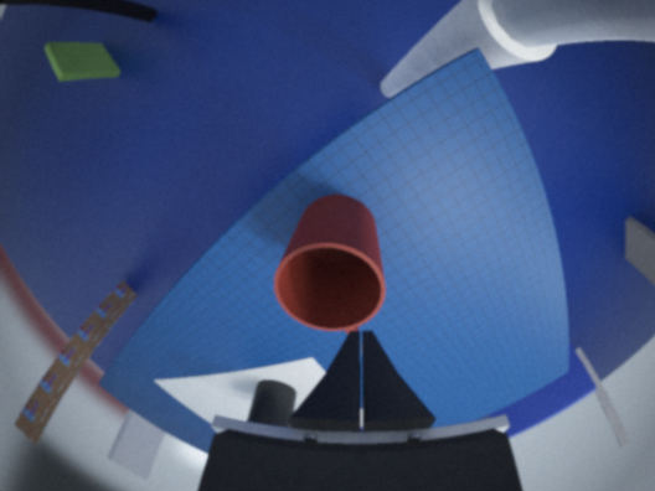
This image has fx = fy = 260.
Is the gripper going to be short of the mug at 333,273 even after moving 8 cm in the direction it points?

Yes.

Is the gripper going to be short of the mug at 272,403 even after moving 18 cm in the direction it points?

No.

Is the gripper going to be short of point 245,365 even after moving 6 cm in the direction it points?

Yes.

Is the gripper going to be short of point 485,177 even after moving 30 cm in the direction it points?

No.

Is the gripper going to be short of point 231,294 even after moving 29 cm in the direction it points?

No.

left or right for the mug at 333,273
Tell me briefly.

Confirmed: left.

